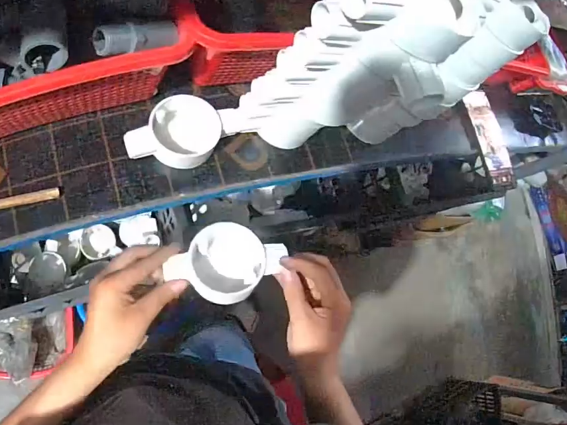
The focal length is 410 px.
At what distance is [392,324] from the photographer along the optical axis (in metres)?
1.458

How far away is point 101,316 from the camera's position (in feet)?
0.953

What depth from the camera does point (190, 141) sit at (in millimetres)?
378

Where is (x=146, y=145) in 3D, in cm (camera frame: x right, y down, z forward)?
(-12.1, -6.4, 35.5)

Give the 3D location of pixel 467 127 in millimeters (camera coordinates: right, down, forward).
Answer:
(271, -131, 541)

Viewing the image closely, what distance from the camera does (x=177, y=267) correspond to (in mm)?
333

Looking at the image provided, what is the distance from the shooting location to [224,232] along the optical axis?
0.360m

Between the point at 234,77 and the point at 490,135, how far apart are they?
0.390 meters

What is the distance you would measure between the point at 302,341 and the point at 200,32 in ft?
0.883

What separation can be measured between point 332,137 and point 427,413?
112.4 cm

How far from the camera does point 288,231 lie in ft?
2.730

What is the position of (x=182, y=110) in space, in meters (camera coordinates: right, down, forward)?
(-0.093, -0.102, 0.384)

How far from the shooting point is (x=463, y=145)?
1.748 feet

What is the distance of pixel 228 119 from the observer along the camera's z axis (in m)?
0.387

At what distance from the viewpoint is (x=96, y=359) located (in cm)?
28.5
